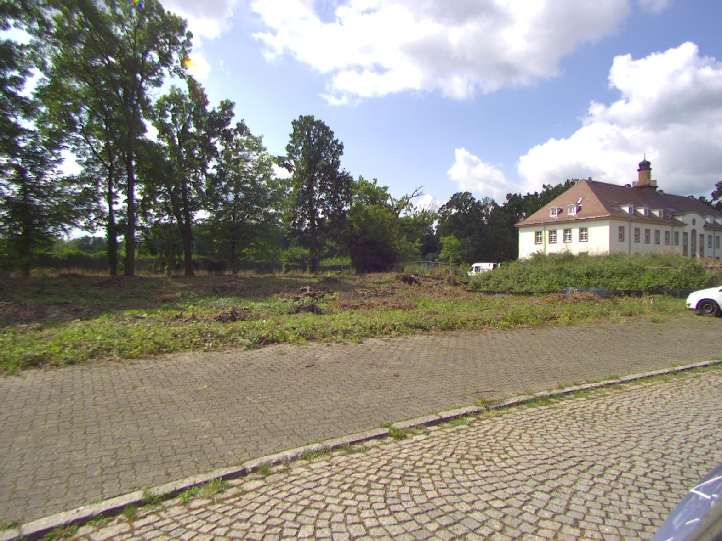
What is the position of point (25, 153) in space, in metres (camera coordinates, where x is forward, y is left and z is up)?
(32.41, 24.81, 8.31)

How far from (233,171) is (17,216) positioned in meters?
19.6

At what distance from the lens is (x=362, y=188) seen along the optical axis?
78.8m

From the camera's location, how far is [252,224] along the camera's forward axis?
162ft

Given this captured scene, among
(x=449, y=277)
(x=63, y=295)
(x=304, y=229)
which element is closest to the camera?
(x=63, y=295)

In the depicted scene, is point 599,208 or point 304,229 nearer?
point 304,229

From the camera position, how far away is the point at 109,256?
3899 centimetres

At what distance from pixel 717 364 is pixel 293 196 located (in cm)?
5425

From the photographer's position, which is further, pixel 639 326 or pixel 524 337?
pixel 639 326

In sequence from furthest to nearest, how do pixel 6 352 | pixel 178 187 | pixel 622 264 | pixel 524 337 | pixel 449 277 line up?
pixel 178 187, pixel 449 277, pixel 622 264, pixel 524 337, pixel 6 352

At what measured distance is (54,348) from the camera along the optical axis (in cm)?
697

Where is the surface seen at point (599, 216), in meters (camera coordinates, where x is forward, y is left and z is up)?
(69.61, -35.28, 7.80)

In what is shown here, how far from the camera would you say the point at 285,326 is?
1000cm

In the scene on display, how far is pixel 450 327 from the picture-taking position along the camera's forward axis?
37.8 ft

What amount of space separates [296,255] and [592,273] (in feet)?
126

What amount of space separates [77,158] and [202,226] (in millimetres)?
13051

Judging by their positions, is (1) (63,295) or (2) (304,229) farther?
(2) (304,229)

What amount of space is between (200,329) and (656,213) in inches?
3369

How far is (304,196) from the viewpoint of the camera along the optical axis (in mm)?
60604

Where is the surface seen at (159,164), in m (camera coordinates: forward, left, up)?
(44.73, 20.23, 10.27)

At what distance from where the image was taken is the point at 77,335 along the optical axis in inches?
313

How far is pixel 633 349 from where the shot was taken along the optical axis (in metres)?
9.28

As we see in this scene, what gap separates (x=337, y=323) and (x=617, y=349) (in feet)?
18.8
